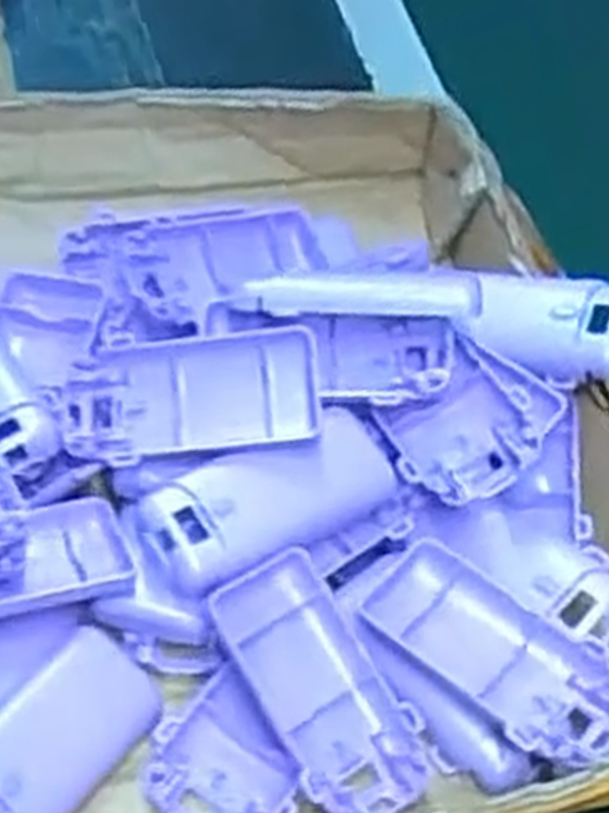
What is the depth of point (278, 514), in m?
0.452
